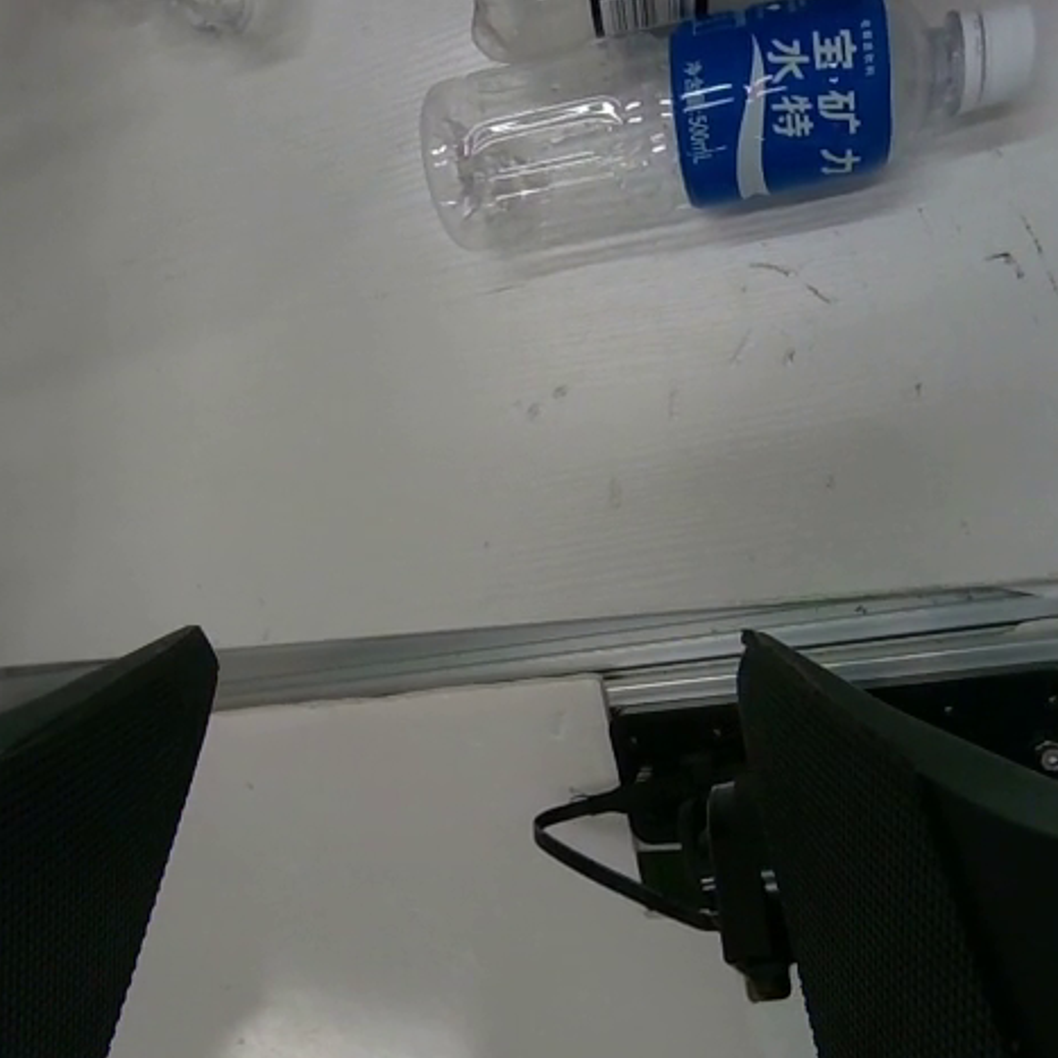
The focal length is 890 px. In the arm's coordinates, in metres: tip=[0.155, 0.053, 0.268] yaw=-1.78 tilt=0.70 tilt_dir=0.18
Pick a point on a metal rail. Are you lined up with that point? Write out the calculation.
Metal rail: at (465, 660)
Where the gripper would land if lowered vertically: (678, 447)
Error right in the picture ≈ -0.101 m
Error up in the picture ≈ -0.112 m
Picture right, in the arm's axes = (cos(yaw), sin(yaw)) = (cos(-1.78), sin(-1.78)) = (-0.208, -0.978)
Picture up, in the arm's axes = (-sin(yaw), cos(yaw)) = (0.978, -0.208)
Move = error right × picture right + error up × picture up = -0.101 × (-0.208, -0.978) + (-0.112) × (0.978, -0.208) = (-0.089, 0.122) m
Target = tip + move = (0.155, 0.053) + (-0.089, 0.122) = (0.066, 0.175) m
Distance to move = √((-0.089)² + 0.122²) = 0.151 m
Lined up (within 0.02 m)? 0.151 ≥ 0.02, so no
